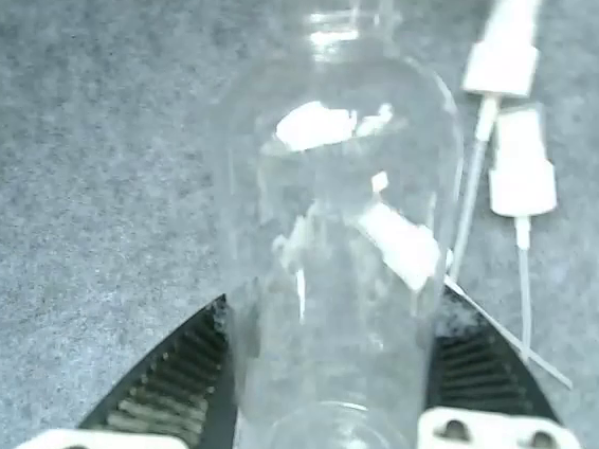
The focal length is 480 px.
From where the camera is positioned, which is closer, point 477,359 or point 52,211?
point 477,359

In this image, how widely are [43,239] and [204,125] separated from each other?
9.8 centimetres

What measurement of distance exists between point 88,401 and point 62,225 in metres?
0.099

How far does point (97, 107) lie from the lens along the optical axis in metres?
0.204

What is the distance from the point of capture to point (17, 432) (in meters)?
0.266

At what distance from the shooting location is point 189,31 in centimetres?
19.1

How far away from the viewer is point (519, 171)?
18.0 centimetres

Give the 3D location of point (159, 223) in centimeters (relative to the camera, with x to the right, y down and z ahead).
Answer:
(-6.4, 0.0, 21.8)

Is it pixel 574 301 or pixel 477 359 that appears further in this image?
pixel 574 301

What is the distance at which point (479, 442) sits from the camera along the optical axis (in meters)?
0.075

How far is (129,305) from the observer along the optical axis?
0.763 ft

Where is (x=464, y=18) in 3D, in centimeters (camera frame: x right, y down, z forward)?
(6.1, -7.7, 17.9)

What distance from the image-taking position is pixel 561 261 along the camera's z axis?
0.204 metres

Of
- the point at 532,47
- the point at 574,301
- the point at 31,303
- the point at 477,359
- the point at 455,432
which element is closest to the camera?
the point at 455,432

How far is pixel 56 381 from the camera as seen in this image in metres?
0.252

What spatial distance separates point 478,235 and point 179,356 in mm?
146

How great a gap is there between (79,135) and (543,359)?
0.230m

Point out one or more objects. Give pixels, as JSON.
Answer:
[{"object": "clear bottle", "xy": [341, 204]}]
